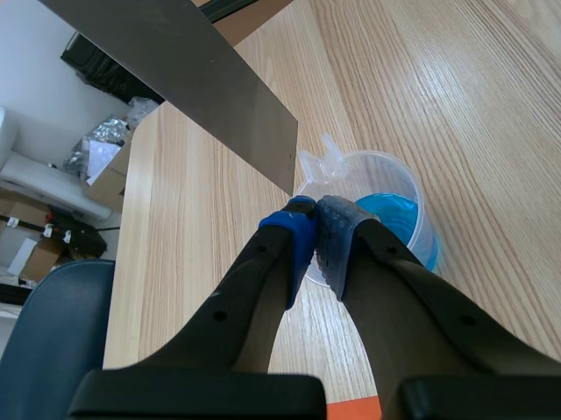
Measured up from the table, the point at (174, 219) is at 0.0 centimeters.
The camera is 26.9 centimeters above the table.
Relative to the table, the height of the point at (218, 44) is 21.0 centimeters.
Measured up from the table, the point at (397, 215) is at 3.0 centimeters.
